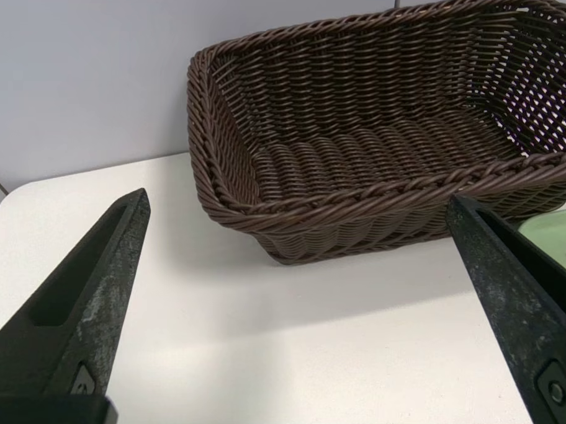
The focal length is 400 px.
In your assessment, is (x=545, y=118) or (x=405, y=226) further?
(x=545, y=118)

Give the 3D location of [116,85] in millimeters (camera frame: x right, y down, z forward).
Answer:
(-148, -113, 350)

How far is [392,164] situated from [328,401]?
0.664 feet

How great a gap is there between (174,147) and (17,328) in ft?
1.167

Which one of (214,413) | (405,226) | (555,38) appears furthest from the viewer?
(555,38)

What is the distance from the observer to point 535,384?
8.3 centimetres

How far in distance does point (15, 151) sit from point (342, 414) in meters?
0.376

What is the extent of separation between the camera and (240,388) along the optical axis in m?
0.253

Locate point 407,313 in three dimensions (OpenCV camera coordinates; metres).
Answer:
(0.085, 0.069, 0.277)

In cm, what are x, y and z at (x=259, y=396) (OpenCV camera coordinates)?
(-1.5, 11.6, 24.8)

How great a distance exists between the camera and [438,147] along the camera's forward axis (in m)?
0.361

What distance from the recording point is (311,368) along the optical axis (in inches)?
10.14

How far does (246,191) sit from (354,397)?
0.162 meters

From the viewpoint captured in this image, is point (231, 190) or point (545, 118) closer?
point (231, 190)

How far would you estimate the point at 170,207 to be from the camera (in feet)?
1.199

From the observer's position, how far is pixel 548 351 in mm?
79

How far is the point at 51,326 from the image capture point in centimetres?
7.1

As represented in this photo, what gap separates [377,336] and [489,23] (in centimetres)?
27.9

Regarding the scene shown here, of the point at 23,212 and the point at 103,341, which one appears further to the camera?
the point at 23,212

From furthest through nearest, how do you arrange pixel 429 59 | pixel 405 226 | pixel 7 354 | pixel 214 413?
1. pixel 429 59
2. pixel 405 226
3. pixel 214 413
4. pixel 7 354

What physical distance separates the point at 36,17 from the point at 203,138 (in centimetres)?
17.6

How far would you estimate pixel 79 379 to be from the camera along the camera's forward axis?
0.235ft

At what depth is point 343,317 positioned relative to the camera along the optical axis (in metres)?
0.279
